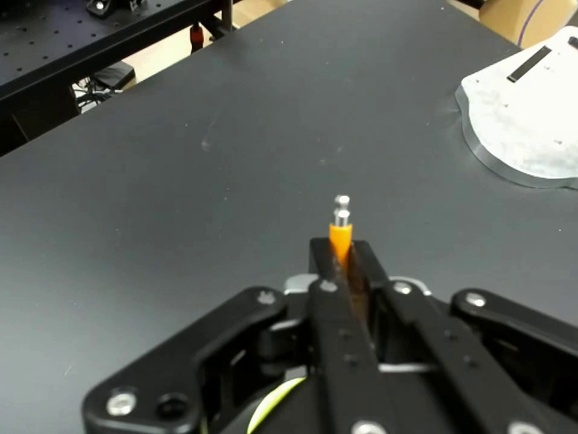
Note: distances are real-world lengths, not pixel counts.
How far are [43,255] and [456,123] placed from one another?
464mm

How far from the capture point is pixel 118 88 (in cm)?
140.9

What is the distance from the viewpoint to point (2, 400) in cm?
32.7

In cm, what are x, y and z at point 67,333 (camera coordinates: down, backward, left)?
(9.7, -35.8, 18.5)

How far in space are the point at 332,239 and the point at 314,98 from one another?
0.383 m

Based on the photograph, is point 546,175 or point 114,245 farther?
point 546,175

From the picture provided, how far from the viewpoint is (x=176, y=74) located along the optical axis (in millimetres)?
517

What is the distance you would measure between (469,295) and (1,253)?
40.3 cm

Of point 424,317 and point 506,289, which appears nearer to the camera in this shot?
point 424,317

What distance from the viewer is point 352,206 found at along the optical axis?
45.4 cm

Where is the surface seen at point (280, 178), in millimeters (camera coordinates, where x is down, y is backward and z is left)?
(-41, -461, 9)

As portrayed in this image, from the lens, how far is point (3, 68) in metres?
0.453

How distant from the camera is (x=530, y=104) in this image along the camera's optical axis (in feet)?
1.738

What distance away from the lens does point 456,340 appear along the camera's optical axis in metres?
0.099

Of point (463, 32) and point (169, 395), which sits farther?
point (463, 32)

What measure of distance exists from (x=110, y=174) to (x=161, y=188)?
0.054 m

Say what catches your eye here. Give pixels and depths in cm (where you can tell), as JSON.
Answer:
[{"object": "cup", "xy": [273, 400]}, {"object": "flat metal plate", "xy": [549, 108], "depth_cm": 53.0}]

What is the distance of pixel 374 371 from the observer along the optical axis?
0.286ft
